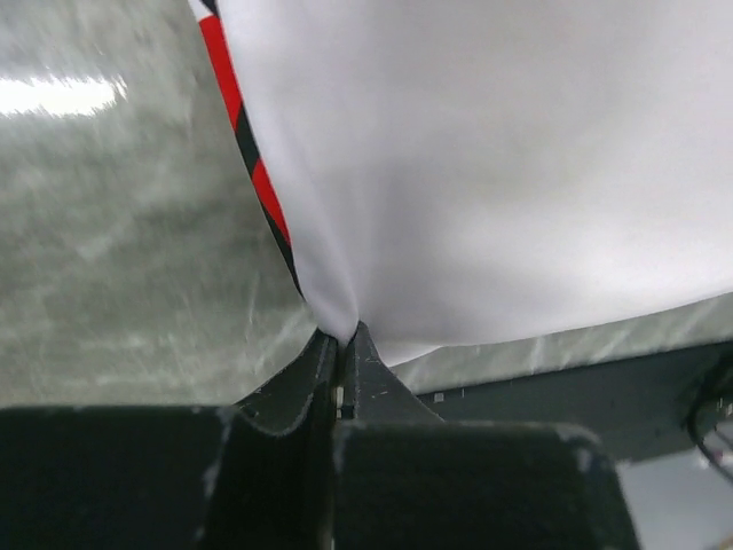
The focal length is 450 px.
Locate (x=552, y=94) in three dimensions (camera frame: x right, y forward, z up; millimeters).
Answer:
(56, 133, 55)

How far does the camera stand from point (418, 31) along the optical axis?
4.50 inches

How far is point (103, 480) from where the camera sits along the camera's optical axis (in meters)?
0.031

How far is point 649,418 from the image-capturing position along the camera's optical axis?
11.91 inches

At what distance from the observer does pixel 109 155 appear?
120 millimetres

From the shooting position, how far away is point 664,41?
13.1cm

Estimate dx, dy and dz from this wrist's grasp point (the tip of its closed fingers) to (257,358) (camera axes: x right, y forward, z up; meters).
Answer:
(-0.037, 0.029, -0.014)

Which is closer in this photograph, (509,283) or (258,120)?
(258,120)

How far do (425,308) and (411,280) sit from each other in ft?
0.042

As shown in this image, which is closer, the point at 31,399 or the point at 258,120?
the point at 258,120

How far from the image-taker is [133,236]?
5.33 inches

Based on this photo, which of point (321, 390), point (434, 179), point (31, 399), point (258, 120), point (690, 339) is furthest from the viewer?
point (690, 339)

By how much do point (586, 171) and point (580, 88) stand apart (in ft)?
0.099

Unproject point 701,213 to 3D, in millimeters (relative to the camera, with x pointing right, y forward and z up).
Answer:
(131, 173, 25)

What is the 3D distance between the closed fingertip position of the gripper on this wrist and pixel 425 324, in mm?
31

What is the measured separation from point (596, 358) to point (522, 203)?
137 mm

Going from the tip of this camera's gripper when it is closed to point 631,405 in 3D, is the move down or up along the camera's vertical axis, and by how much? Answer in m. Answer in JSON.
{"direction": "down", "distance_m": 0.064}

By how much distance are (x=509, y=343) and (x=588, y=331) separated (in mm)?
46

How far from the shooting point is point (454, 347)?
207 mm

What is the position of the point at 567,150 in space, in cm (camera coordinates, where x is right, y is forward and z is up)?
(6.6, 14.6, 4.2)

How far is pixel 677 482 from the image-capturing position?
0.408 m

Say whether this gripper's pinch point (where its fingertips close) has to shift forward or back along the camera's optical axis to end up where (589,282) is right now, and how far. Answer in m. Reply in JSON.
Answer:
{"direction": "forward", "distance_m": 0.029}

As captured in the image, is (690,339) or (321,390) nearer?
(321,390)

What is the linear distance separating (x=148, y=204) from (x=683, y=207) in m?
0.190

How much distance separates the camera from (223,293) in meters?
0.156

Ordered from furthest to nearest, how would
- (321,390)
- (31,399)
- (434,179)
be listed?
(31,399), (434,179), (321,390)

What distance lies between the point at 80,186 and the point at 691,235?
21.7 cm
